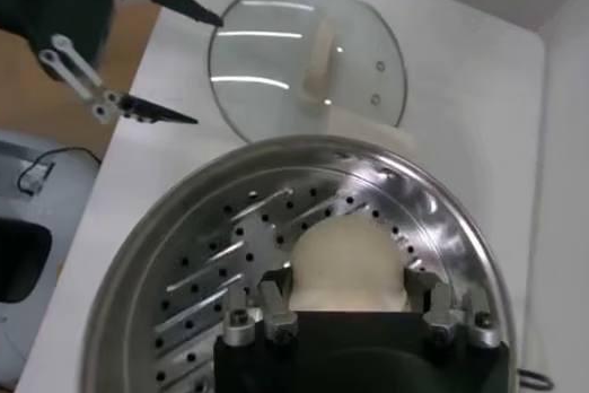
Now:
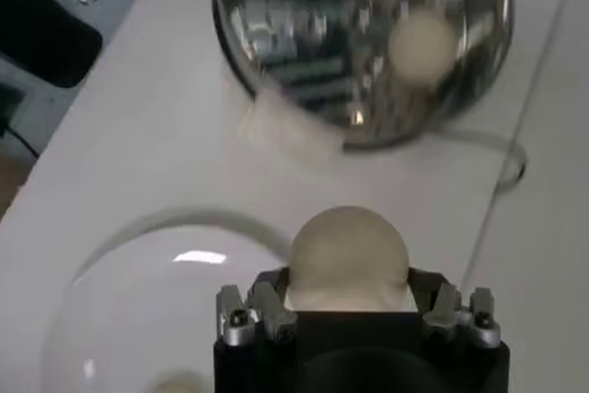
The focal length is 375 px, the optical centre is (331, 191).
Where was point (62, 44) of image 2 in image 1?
[5, 258]
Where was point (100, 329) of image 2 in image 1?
out of view
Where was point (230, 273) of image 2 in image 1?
out of view
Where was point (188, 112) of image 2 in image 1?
out of view
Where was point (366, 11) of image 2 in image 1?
hidden
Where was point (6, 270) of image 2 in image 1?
out of view
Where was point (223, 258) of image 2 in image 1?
out of view
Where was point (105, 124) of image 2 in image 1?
out of view
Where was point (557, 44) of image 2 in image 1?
[547, 186]
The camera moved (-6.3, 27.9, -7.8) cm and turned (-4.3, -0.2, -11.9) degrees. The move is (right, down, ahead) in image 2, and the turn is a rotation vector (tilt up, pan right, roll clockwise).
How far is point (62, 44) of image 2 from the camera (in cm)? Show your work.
Match in image 1: (5, 258)
Lens distortion: small
With the camera's turn undone = (5, 258) rotated by (4.3, 0.2, 11.9) degrees = (5, 162)
Shift in y = 162 − 44 = 118 px
Pixels from centre = 162 − 191 = -29 px
Depth = (focal length × move down − pixels from centre × move ahead) / shift = (375 × 27.9 − (-29) × (-7.8)) / 118 = (10462.5 − 226.2) / 118 = 10236.3 / 118 = 86.7 cm
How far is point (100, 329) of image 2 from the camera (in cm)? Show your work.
Match in image 1: out of view, so can't triangulate
Estimated depth ≈ 43.3 cm
